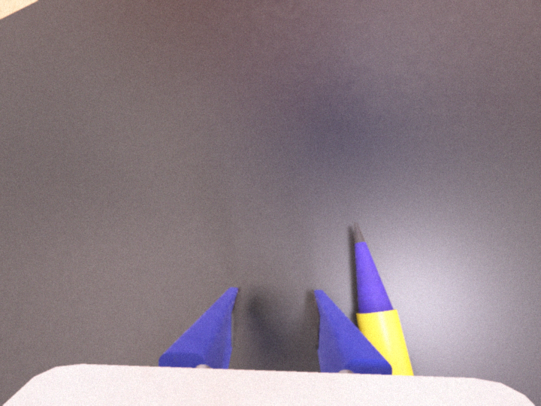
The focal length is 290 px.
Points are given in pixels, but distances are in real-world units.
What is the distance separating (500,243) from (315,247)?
8.6 centimetres

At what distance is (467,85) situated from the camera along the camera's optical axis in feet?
0.547

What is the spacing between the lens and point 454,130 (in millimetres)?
160

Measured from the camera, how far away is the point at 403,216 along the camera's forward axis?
0.495 ft

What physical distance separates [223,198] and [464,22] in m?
0.183

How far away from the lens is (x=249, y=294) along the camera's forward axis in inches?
6.04

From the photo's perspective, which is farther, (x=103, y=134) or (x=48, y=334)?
(x=103, y=134)

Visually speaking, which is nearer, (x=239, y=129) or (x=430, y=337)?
(x=430, y=337)

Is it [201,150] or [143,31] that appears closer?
[201,150]

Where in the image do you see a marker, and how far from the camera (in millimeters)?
(378, 311), 125 millimeters

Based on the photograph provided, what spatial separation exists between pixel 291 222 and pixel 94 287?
0.399 ft

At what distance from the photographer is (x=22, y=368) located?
165 millimetres

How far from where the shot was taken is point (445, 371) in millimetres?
127

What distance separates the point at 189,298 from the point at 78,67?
0.209 meters

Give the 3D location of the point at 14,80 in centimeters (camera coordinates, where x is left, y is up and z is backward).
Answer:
(21.4, 10.3, -24.6)

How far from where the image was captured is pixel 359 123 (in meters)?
0.172

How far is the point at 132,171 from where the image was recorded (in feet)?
0.632

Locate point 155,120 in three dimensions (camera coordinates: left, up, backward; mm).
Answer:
(80, 57, -203)
